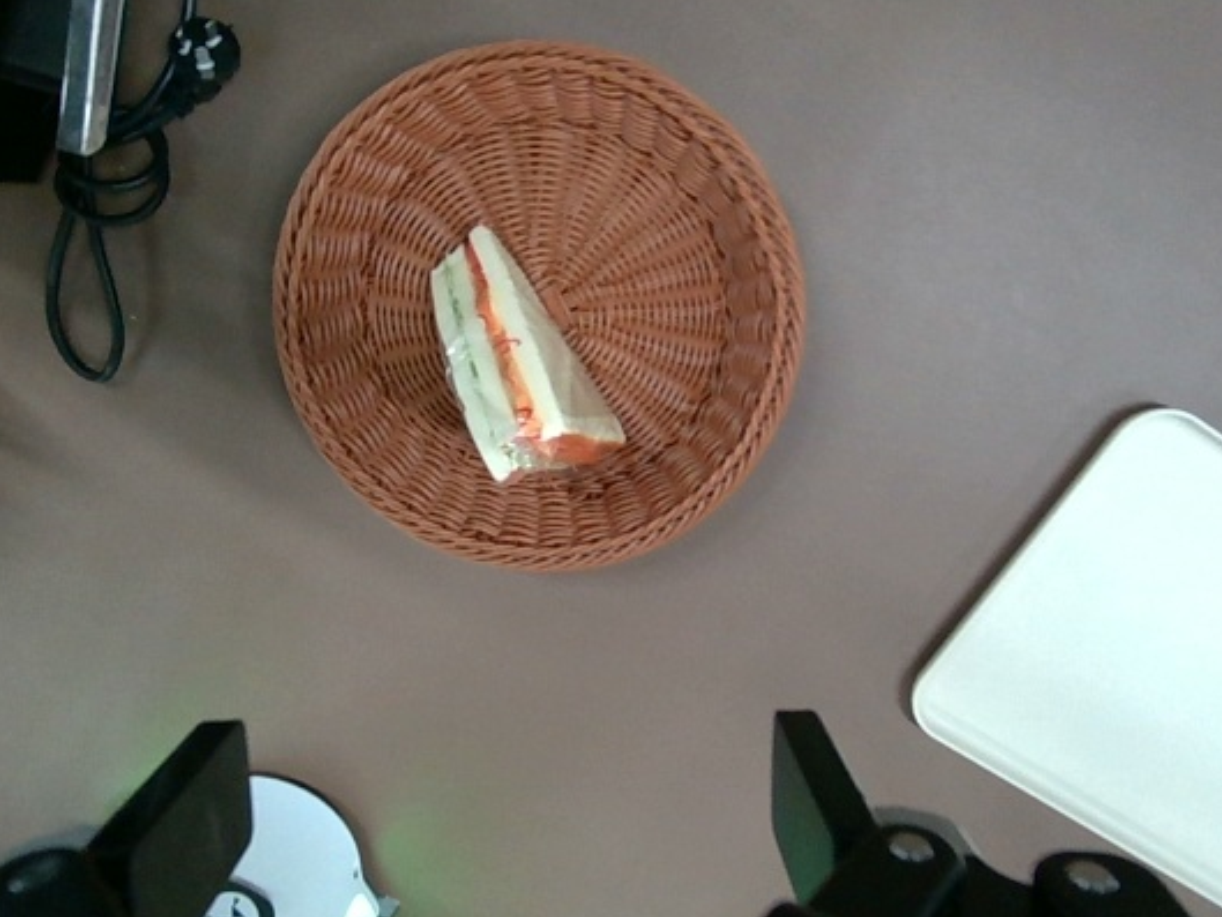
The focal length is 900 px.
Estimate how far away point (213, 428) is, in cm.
57.6
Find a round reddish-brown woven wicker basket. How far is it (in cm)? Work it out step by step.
Location: (617, 188)
Edge pixels: (539, 42), (539, 569)
Size in the image = 569 − 42 = 527 px
Actual size ≈ 29.0 cm
Distance from the camera = focal length × actual size ÷ size in the image = 900 × 29.0 ÷ 527 = 49.5 cm
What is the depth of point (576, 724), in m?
0.62
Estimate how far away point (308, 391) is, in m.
0.51
